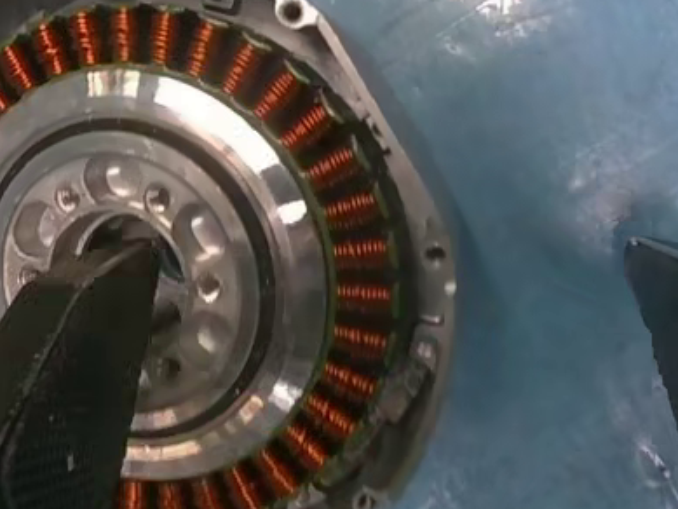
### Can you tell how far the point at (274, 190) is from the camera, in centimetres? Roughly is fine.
9

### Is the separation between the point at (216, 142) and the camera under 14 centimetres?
yes

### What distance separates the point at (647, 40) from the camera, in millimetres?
102

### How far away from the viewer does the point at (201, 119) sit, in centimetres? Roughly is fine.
9

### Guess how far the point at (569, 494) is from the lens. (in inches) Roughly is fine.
5

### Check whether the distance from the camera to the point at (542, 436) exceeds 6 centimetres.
yes

